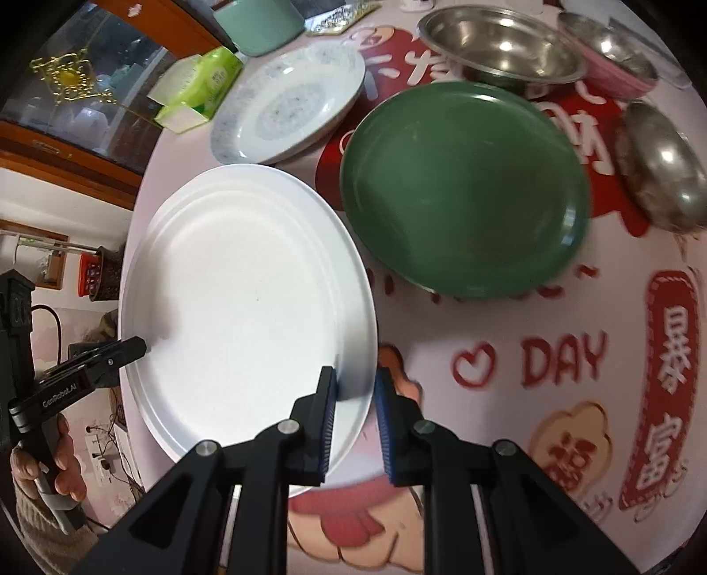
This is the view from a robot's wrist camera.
- How far is the surface at (x=330, y=290) to the surface at (x=260, y=156)? I need it in m. Leave out the unit.
= 0.182
- Okay, how far behind the surface at (x=200, y=423) does the surface at (x=294, y=170) sit? I need it in m. Leave out the unit.
= 0.056
- Depth of the surface at (x=330, y=290) from the viewer? I need it in m. Leave out the unit.
= 0.121
- Estimate the camera's range to the surface at (x=260, y=156). I need it in m. Leave out the unit.
= 0.217
- Compute the depth difference, the surface at (x=309, y=101) minus the surface at (x=586, y=297). I need it in m. Leave out the unit.
= 0.085
